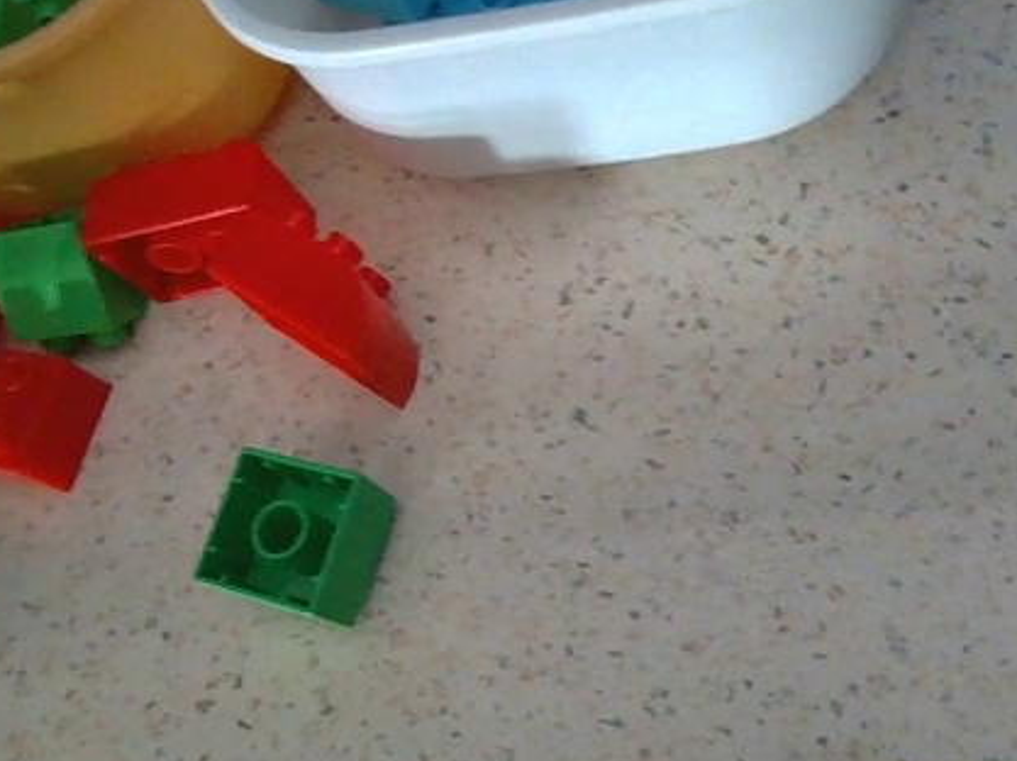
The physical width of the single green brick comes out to 3.7 cm.
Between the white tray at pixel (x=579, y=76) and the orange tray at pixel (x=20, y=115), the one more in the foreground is the white tray.
